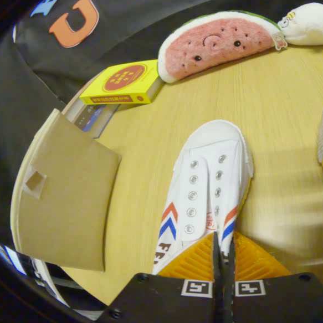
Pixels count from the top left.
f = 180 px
### The spot at [293, 143] is how far from the camera?
A: 156 mm
B: 72 mm
A

### Could you estimate how far the yellow carton at [122, 84] is from the camera?
A: 699 mm
B: 443 mm
B

### I'd like the distance from the camera to the watermelon-slice plush at [216, 43].
A: 271 mm
B: 455 mm
A

### Judge whether the round wooden table at [291, 89] lies more than 100 mm away from the camera.
A: No
B: Yes
B

### does the spot at [226, 190] exceed 70 mm in distance from the camera
A: No
B: Yes
B

